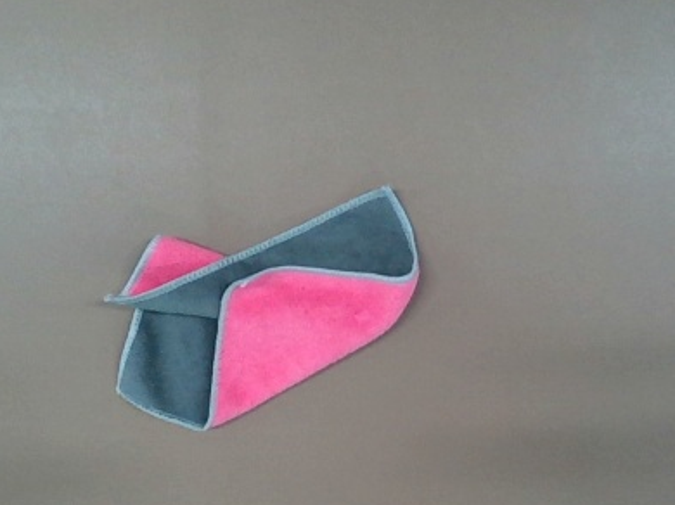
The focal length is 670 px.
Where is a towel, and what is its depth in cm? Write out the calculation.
Position in the image: (227, 331)
Edge pixels: (125, 345), (416, 282)
Apparent size = √((416 - 125)² + (345 - 282)²) = 298 px
Physical size ≈ 23.9 cm
Distance = focal length × physical size / apparent size = 670 × 23.9 / 298 = 53.7 cm
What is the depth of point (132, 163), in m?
0.520
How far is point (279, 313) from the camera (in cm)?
52.4
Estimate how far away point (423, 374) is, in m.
0.547
